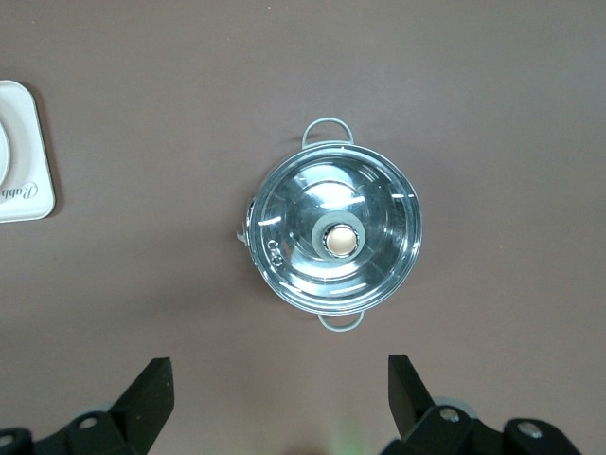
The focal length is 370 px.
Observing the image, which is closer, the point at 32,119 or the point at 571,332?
the point at 32,119

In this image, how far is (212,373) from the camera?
66.4 centimetres

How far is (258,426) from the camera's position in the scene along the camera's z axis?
2.242 feet

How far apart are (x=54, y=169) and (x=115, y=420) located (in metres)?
0.625

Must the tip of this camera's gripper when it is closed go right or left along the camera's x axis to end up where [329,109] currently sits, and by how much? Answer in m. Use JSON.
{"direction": "right", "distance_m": 0.050}

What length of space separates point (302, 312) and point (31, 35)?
623 millimetres

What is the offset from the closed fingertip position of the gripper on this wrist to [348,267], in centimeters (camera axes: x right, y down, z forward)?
(7.7, -0.1, 39.6)

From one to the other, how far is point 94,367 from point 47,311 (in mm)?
128

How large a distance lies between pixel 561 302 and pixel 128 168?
806mm

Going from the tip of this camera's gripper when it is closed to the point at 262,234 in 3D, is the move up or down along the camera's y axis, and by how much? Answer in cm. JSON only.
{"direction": "up", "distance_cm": 5.2}

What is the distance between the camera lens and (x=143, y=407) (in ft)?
0.398

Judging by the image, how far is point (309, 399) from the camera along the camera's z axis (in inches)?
26.74

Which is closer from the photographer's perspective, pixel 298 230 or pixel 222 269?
pixel 298 230

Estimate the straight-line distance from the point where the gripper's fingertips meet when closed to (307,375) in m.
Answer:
0.550

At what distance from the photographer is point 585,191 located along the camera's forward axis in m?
0.641

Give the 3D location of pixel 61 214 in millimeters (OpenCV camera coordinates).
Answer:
(-411, -24, 611)

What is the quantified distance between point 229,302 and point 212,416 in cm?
22.4

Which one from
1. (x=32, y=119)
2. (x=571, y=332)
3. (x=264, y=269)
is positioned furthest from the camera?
(x=571, y=332)

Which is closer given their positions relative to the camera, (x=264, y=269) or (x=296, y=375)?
(x=264, y=269)

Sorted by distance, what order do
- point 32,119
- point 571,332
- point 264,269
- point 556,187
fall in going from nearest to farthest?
point 264,269
point 32,119
point 556,187
point 571,332

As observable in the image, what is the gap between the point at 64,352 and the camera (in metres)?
0.647

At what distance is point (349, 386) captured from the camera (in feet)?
2.226

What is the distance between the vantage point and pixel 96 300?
63.5 centimetres

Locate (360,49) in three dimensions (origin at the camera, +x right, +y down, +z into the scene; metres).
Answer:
(0.089, -0.290, 0.591)

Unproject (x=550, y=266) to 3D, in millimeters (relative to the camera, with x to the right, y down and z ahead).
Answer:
(445, 69, 659)

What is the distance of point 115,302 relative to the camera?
0.637 metres

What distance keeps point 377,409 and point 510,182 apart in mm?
478
